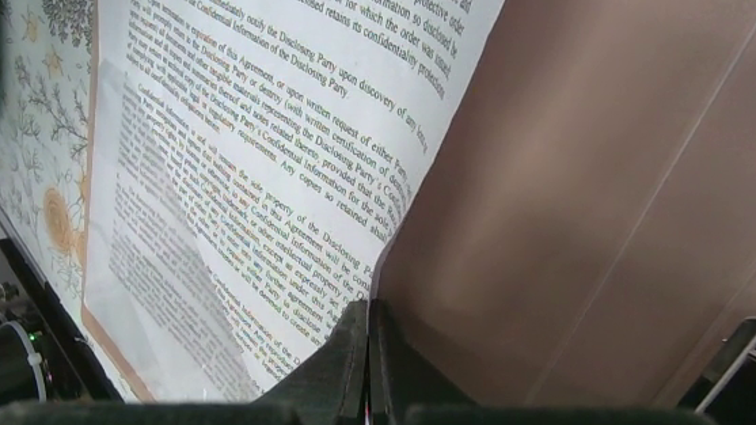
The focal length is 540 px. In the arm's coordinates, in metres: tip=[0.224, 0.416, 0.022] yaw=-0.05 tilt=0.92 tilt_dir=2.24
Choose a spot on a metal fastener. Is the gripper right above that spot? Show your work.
Metal fastener: at (755, 363)
Spot straight below the gripper: (379, 309)
Error right in the picture ~ 0.089 m
Error up in the picture ~ 0.010 m, ignoring height (the point only appears below the landing spot because of the viewpoint)
Picture right, in the arm's axes = (cos(yaw), sin(yaw)) = (cos(-0.05), sin(-0.05)) = (0.999, -0.050)
Picture up, in the arm's axes = (-sin(yaw), cos(yaw)) = (0.050, 0.999)
Move = error right * picture right + error up * picture up = 0.089 * (0.999, -0.050) + 0.010 * (0.050, 0.999) = (0.089, 0.006) m
Target = tip + move = (0.224, 0.416) + (0.089, 0.006) = (0.313, 0.422) m
Distance to move = sqrt(0.089**2 + 0.006**2) = 0.089 m
Lined up (within 0.02 m)? 0.089 >= 0.02, so no
